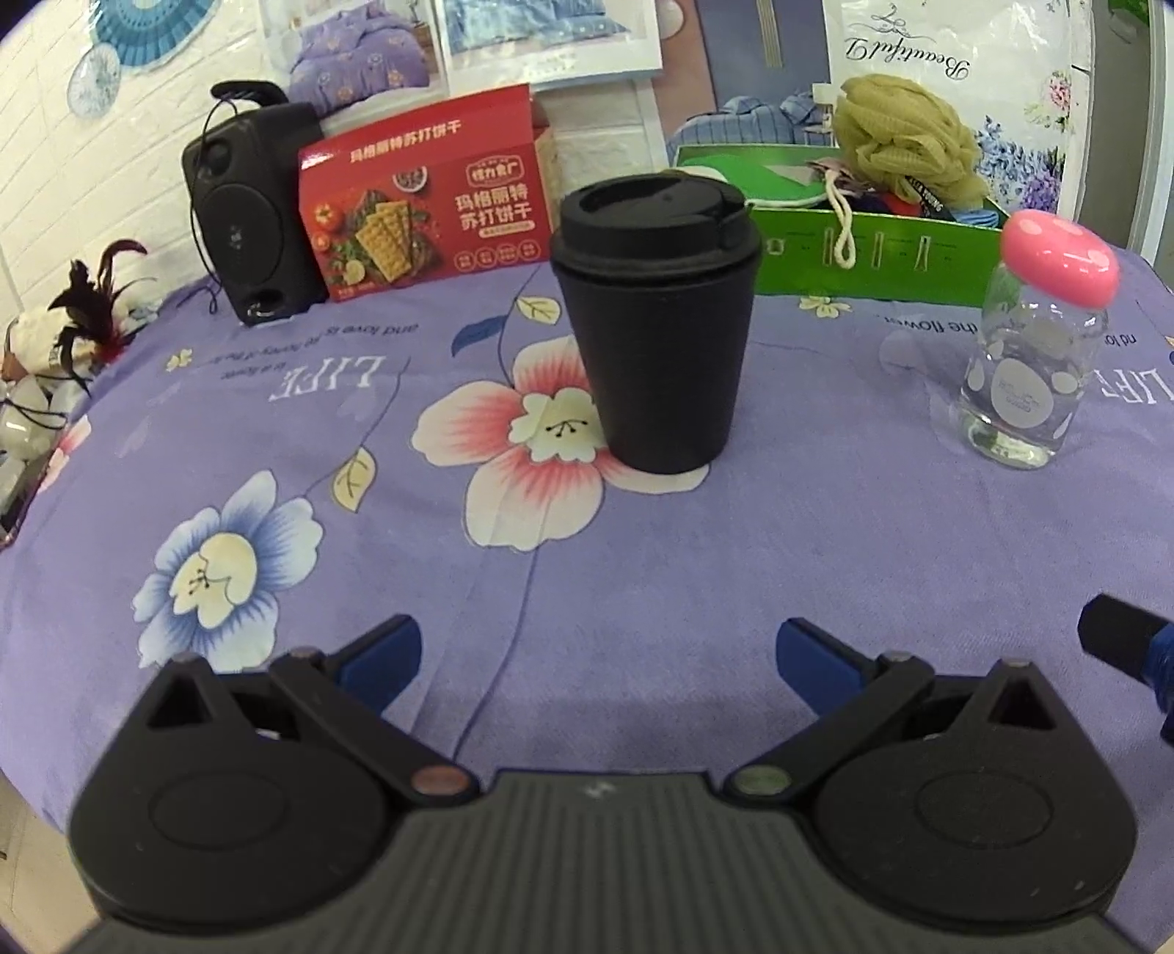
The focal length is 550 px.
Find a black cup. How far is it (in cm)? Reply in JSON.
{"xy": [657, 323], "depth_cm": 19.4}
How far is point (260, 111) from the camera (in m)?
0.342
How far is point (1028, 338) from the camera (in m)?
0.192
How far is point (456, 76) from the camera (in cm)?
41.0
